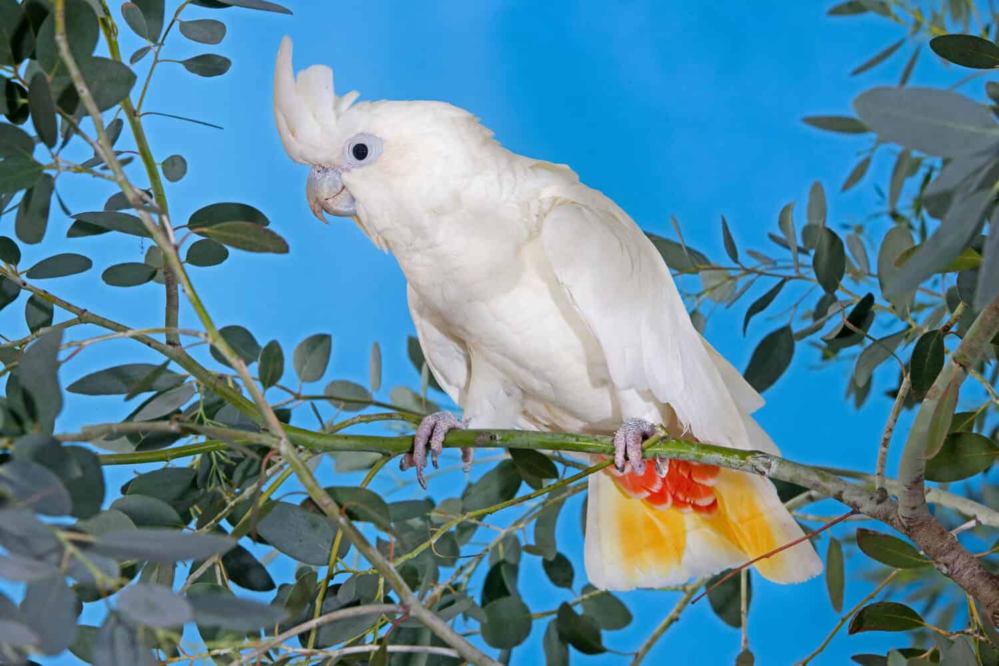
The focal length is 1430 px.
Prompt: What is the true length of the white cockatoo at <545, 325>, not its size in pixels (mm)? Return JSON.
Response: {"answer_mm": 320}

